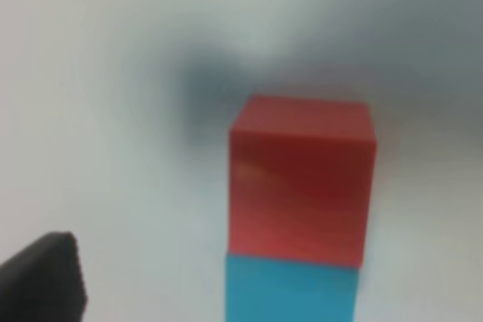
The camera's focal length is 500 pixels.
1. How big is the sideways gap from the hand to the red cube at x=302, y=171, and which way?
right: 0.6 cm
2. Robot, how far forward along the approach axis is the red cube at x=302, y=171 from your fingertips?
3.2 cm
3. The red cube at x=302, y=171: how far above or below the gripper axis, as the wrist camera sees it?
up: 0.5 cm
